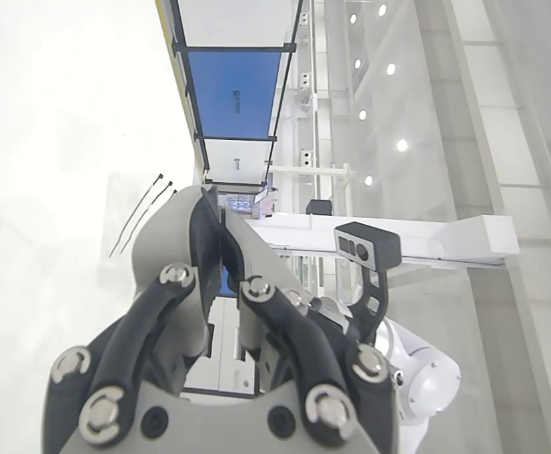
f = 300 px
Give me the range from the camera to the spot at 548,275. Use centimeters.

272.8 cm

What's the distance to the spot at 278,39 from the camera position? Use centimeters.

160.1 cm

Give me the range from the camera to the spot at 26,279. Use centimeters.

17.0 cm

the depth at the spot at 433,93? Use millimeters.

3498 mm

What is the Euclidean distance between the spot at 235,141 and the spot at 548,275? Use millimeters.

2535 mm

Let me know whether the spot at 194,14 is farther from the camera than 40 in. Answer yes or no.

Yes

